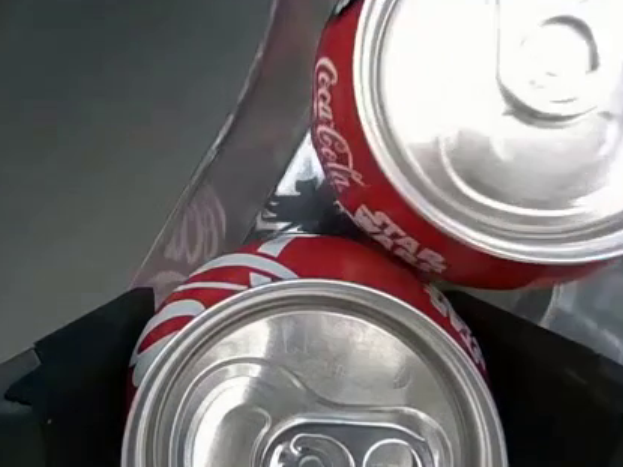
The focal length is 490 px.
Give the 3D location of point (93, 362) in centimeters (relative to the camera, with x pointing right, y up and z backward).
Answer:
(-3.3, -2.0, -7.1)

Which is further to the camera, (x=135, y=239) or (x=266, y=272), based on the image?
(x=135, y=239)

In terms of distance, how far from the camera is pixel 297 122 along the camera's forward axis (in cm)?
21.1

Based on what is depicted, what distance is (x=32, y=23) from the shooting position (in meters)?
0.212

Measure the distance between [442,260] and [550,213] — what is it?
1.8 centimetres

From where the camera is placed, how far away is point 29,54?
0.212m

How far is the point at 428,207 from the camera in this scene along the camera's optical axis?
3.16 inches

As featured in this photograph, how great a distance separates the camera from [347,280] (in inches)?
3.30

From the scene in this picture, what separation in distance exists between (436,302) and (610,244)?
2.7cm

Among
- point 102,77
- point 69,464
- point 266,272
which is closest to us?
point 69,464

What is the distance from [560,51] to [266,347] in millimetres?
63

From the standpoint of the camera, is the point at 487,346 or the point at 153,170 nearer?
the point at 487,346

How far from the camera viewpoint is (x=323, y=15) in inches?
8.26

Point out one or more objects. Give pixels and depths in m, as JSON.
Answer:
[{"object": "red soda can", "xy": [317, 409], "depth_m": 0.078}]

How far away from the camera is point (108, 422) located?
0.077 meters

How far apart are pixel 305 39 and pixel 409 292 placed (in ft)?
0.510

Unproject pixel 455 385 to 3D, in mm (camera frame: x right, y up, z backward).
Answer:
(22, -24, -78)

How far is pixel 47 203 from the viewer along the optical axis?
21.4 centimetres
